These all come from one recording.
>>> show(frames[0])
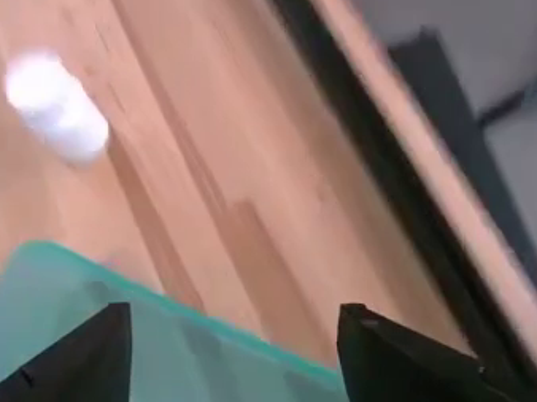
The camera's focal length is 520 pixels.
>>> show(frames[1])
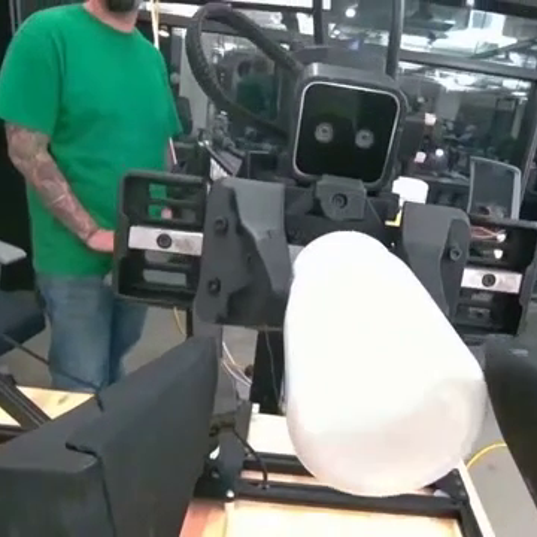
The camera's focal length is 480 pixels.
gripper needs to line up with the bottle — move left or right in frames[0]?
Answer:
left
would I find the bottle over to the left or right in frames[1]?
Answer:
right
